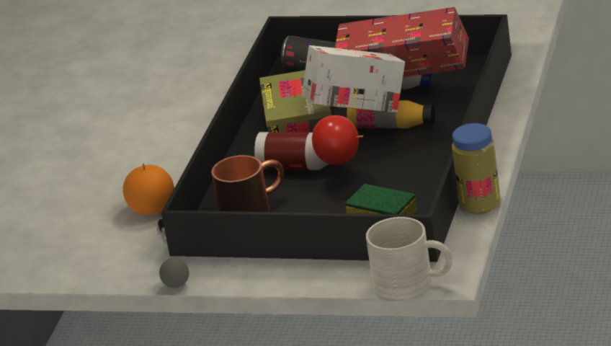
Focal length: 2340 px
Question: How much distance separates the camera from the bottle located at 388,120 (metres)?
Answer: Around 3.61 meters.

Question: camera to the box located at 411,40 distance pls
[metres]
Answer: Looks like 3.58 meters.

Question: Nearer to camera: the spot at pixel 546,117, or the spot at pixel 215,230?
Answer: That's the spot at pixel 215,230.

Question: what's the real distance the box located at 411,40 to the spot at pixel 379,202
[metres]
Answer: Estimated: 0.32 meters.

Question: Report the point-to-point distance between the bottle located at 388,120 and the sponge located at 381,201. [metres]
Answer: Estimated: 0.25 meters.

